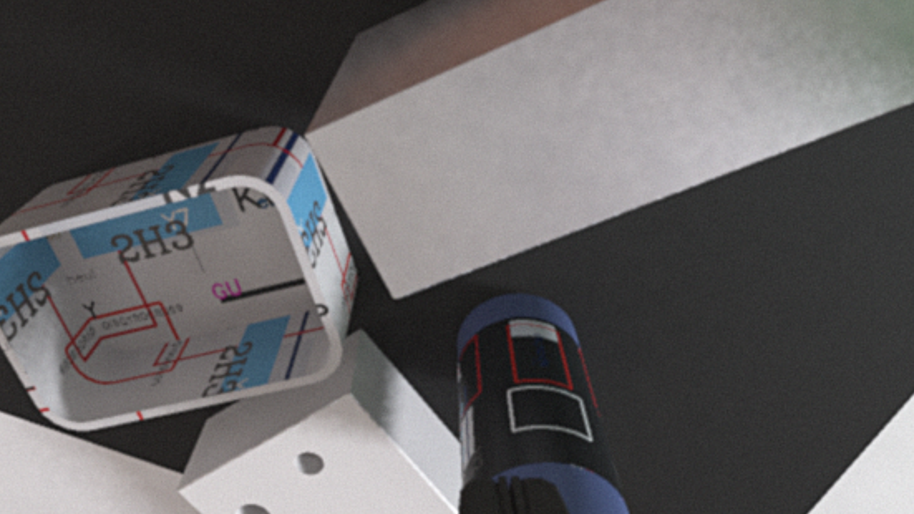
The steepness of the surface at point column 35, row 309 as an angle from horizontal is 90 deg.
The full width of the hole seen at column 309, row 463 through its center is 10 millimeters.
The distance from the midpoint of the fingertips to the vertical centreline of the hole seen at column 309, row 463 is 104 millimeters.
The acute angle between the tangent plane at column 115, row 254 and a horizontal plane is 0 deg.
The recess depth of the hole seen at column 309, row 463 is 8 millimeters.
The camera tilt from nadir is 29 deg.
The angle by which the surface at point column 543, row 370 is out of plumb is 0 deg.
